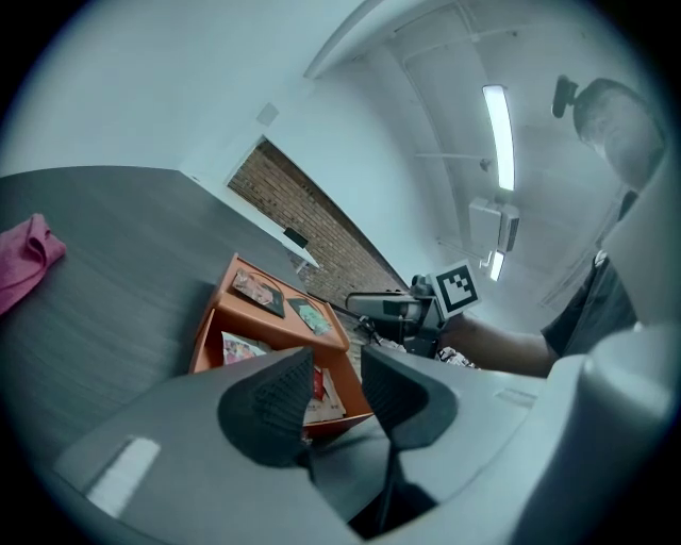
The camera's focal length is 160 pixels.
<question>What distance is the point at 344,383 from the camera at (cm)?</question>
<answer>24 cm, roughly.</answer>
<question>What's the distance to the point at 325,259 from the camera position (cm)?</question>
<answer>About 237 cm.</answer>
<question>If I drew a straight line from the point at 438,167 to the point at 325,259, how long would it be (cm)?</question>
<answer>Just about 232 cm.</answer>
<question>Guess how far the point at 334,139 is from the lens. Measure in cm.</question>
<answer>The camera is 151 cm from the point at 334,139.</answer>
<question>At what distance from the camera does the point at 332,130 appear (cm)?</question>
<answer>144 cm from the camera.</answer>
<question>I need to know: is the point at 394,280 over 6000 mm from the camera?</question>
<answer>no</answer>
